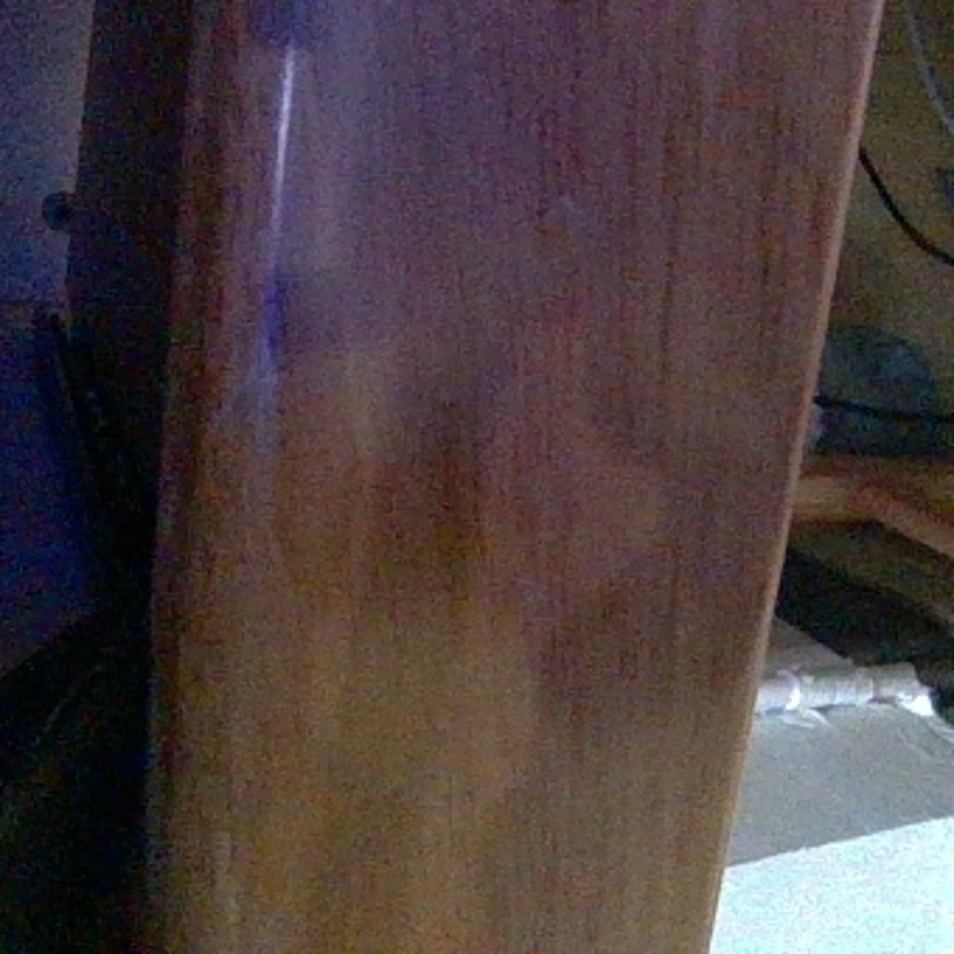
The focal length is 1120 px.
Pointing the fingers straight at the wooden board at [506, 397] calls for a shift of 1 centimeter to the left and 3 centimeters up.
